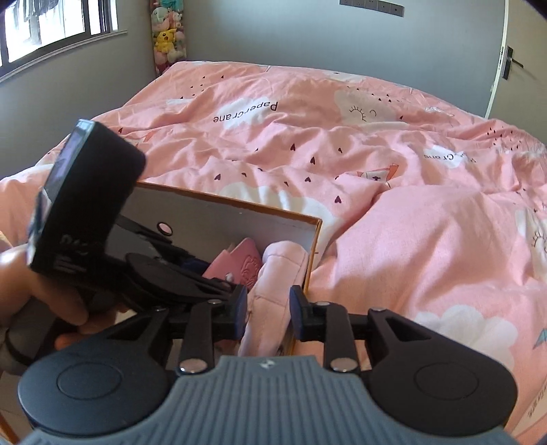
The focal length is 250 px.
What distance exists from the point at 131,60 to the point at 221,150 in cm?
160.5

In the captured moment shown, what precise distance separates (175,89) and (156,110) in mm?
268

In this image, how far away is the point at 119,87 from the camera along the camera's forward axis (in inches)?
52.29

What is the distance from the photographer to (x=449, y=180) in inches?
16.68

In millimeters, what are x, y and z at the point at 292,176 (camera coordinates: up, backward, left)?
(85, -409, -35)

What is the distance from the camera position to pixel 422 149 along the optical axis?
533 mm

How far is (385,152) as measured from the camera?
1.550 ft

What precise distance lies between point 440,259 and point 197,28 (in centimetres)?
206.5

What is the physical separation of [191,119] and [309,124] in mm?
303

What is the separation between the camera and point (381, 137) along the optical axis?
56.5 cm

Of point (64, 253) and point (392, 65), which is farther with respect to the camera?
point (392, 65)

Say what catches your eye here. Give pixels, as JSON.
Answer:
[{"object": "pouch", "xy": [273, 294]}]

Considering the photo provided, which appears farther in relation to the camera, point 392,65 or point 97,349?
point 392,65

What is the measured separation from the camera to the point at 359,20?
1104mm

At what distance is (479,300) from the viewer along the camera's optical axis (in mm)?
166

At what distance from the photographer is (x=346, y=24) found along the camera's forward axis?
1.151 meters

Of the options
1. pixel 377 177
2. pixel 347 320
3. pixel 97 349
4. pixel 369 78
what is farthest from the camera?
pixel 369 78

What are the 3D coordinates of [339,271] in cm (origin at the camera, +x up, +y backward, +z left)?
(-4.8, -28.1, -7.8)
